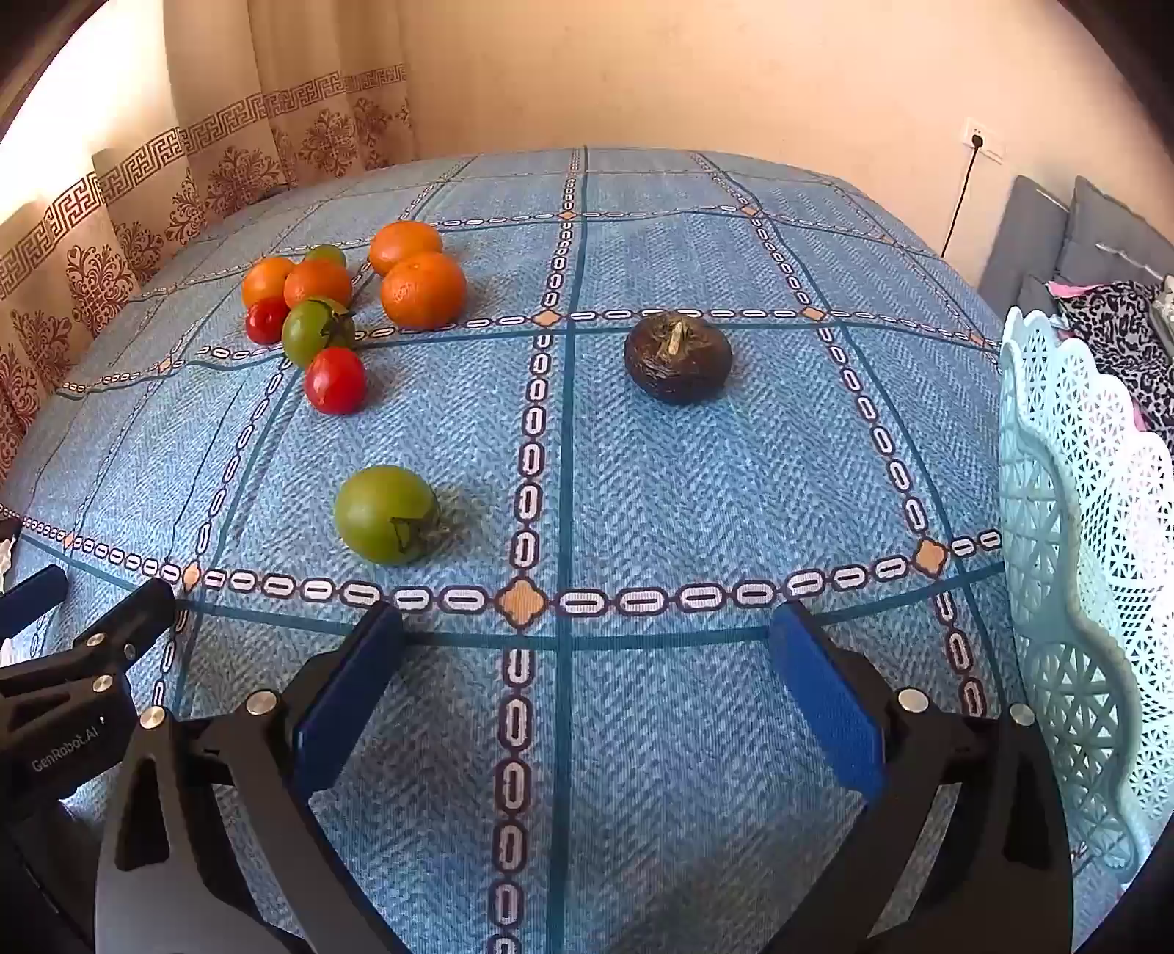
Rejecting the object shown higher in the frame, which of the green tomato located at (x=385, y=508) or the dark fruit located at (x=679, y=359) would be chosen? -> the green tomato
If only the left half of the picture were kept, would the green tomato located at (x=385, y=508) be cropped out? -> no
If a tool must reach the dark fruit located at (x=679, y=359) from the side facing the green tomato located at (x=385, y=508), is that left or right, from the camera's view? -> left
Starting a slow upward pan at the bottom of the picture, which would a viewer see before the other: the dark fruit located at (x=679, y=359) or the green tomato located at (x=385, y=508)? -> the green tomato
